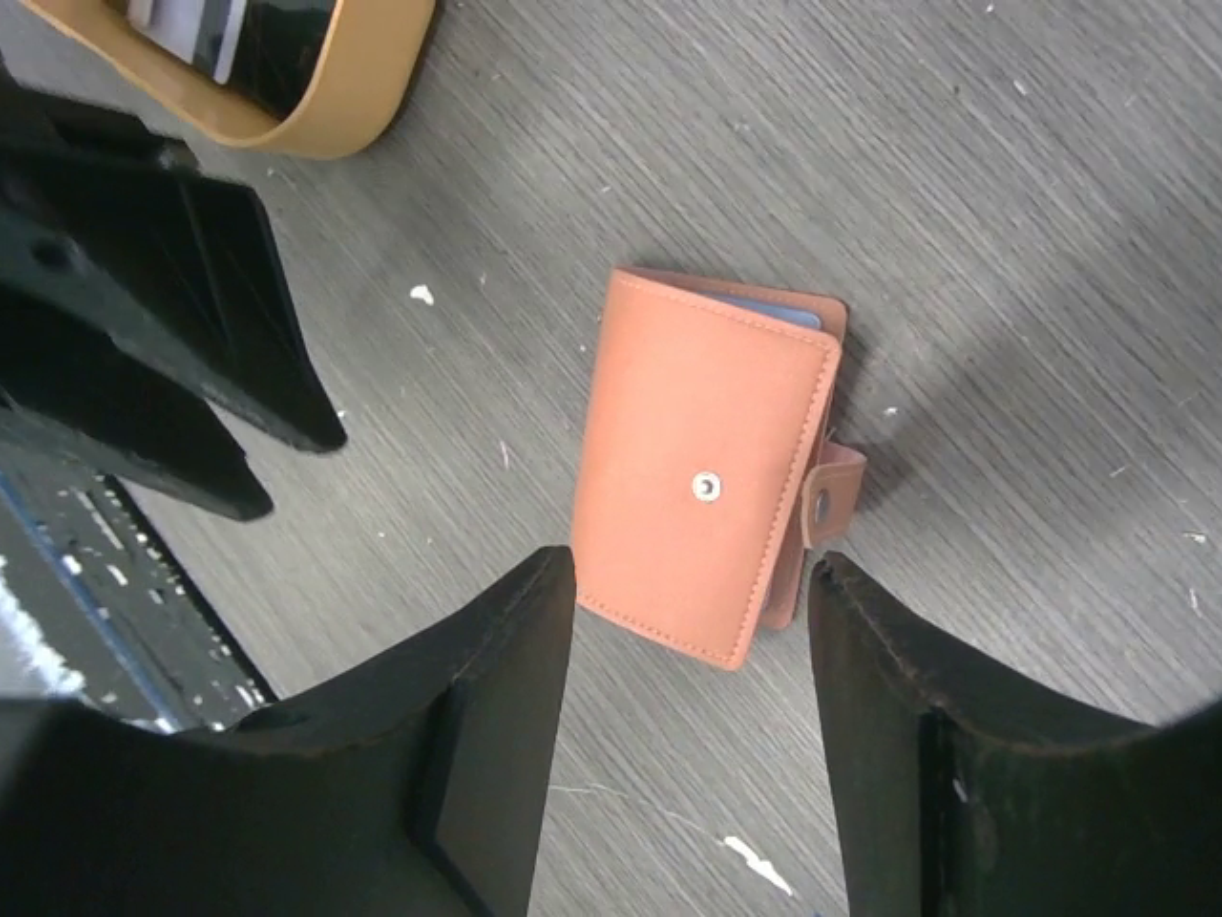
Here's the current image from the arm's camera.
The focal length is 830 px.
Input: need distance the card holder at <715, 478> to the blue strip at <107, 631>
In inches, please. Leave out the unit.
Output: 13.7
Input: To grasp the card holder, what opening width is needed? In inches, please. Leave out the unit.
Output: 3.4
